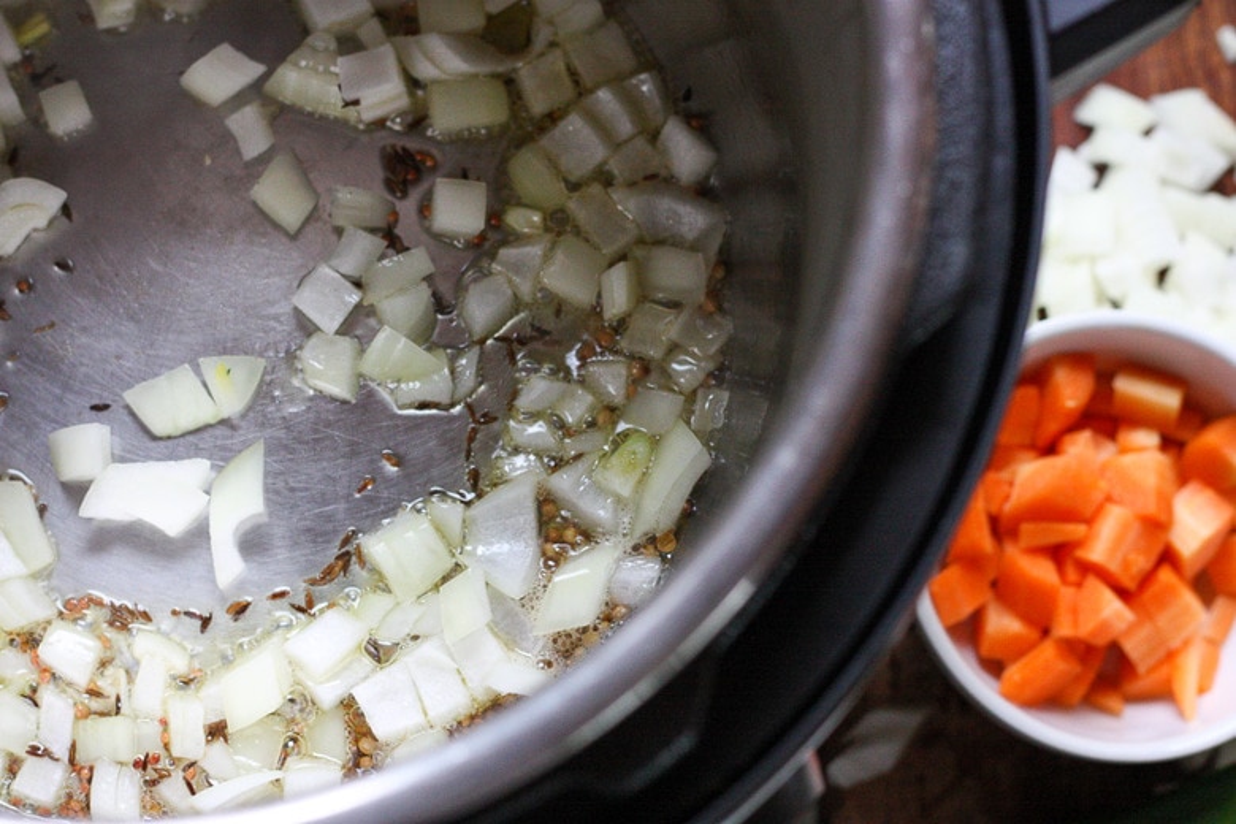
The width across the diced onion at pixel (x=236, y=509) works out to 1.1cm.
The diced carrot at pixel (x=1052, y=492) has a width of 1.4cm.
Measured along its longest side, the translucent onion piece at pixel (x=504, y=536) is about 2.2cm.
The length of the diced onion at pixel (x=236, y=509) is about 3.0cm.
